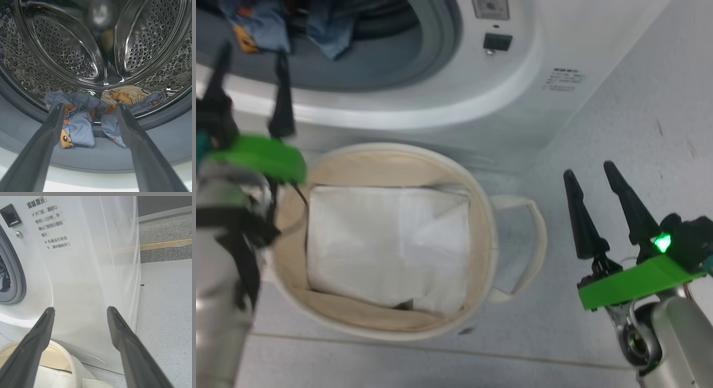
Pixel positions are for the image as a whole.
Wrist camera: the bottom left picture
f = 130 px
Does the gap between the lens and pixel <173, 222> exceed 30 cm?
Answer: Yes
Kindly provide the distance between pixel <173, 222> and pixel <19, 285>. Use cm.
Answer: 93.9
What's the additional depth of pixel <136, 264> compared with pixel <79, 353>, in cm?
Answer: 10.6
